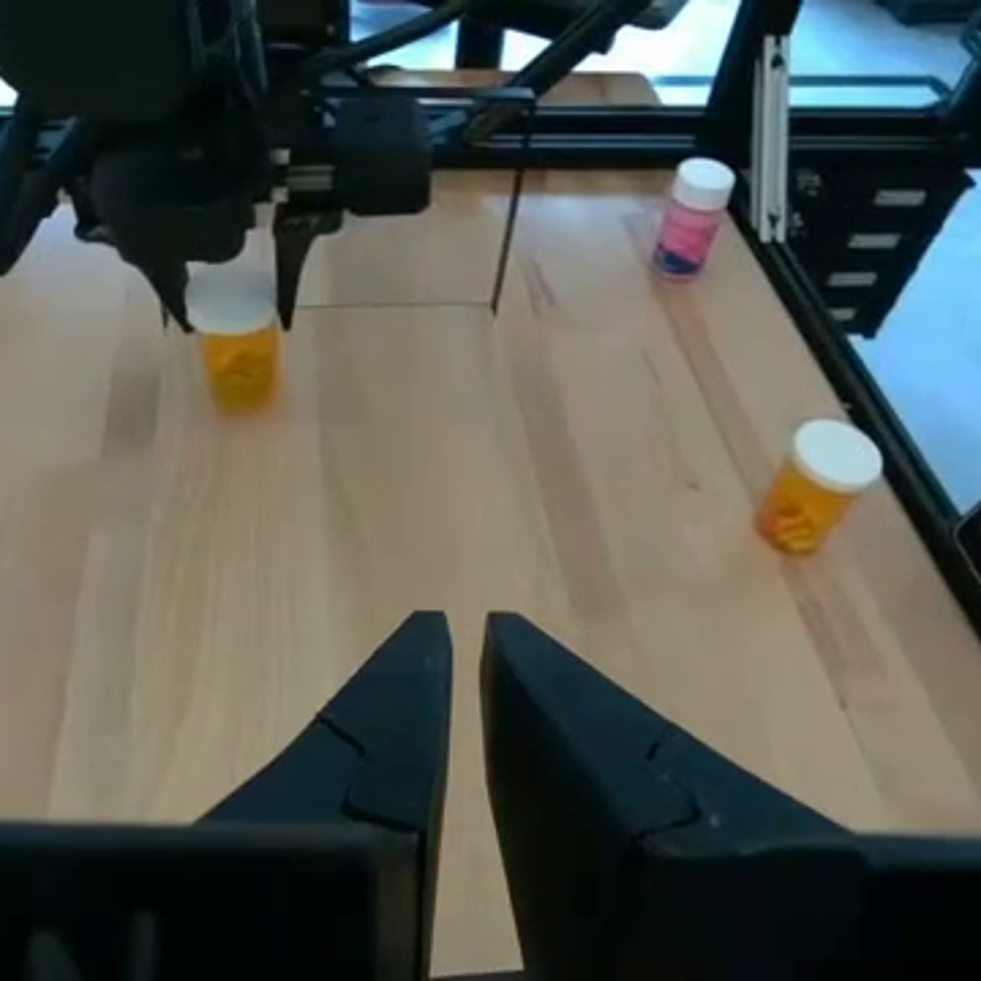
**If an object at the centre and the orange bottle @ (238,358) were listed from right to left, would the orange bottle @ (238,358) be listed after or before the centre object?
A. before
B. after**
B. after

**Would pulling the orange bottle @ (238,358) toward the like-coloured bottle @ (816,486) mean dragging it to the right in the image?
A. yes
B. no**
A. yes

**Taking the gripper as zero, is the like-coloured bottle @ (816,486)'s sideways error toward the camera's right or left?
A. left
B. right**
B. right

